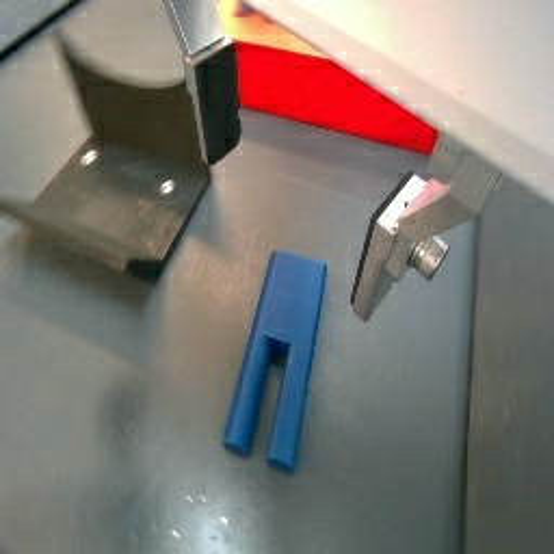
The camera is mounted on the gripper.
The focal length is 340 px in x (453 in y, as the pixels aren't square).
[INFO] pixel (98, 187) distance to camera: 269 mm
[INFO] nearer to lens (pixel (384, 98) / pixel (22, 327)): pixel (22, 327)
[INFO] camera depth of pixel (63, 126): 318 mm
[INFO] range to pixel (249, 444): 179 mm
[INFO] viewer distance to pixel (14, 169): 290 mm
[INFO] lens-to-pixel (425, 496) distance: 174 mm
